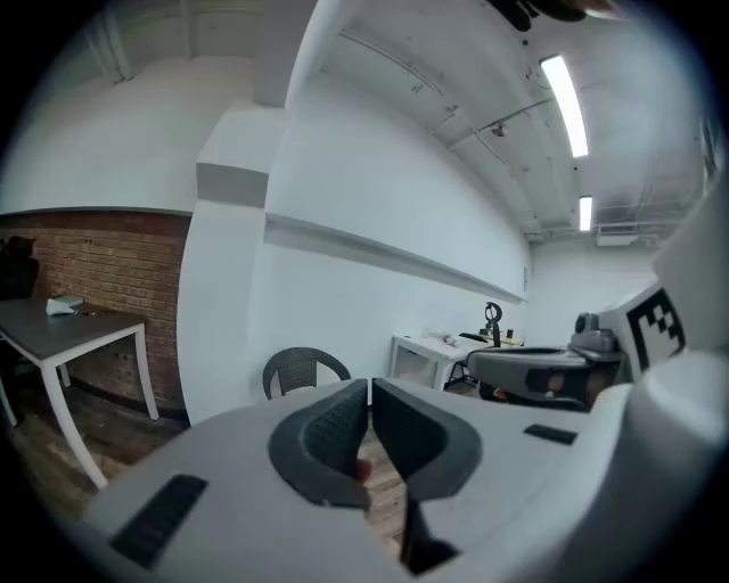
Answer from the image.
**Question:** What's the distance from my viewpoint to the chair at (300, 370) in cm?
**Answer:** about 102.5 cm

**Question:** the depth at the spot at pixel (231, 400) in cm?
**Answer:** about 75.3 cm

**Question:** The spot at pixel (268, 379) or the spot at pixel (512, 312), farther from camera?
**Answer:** the spot at pixel (512, 312)

